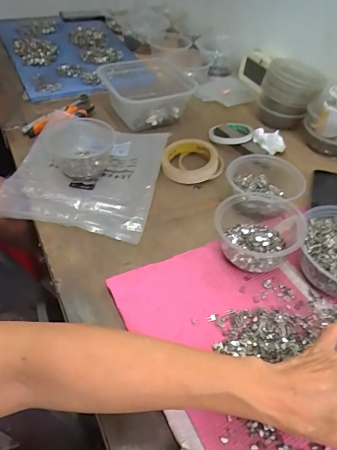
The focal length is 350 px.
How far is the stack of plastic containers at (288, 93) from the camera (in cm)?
72.2
